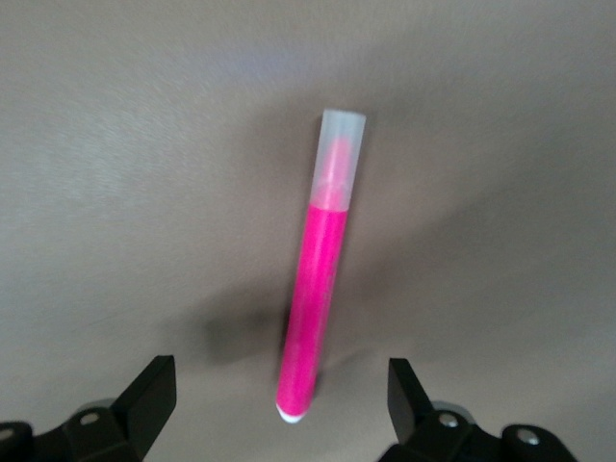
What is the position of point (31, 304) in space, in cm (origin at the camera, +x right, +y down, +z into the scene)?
(-12.1, 3.1, 16.0)

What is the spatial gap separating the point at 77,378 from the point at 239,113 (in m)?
0.14

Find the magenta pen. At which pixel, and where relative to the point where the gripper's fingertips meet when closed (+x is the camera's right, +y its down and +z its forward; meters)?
(318, 279), offset (0.014, -0.042, -0.021)

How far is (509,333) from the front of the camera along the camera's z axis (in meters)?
0.17

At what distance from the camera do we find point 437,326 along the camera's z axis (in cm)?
16.5

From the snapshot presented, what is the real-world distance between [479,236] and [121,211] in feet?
0.48

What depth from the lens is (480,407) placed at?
6.94 inches

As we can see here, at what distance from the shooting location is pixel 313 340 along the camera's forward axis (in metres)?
0.15

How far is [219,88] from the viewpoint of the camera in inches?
5.44

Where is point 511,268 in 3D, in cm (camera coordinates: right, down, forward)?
(8.6, 1.5, 15.8)

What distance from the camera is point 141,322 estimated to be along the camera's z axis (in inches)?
6.42

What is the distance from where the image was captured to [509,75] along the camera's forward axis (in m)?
0.14

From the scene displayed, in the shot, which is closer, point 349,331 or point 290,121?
point 290,121

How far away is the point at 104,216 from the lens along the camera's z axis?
150mm

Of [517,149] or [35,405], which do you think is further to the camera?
[35,405]

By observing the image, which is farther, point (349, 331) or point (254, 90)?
point (349, 331)

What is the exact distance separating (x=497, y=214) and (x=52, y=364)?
0.21 metres
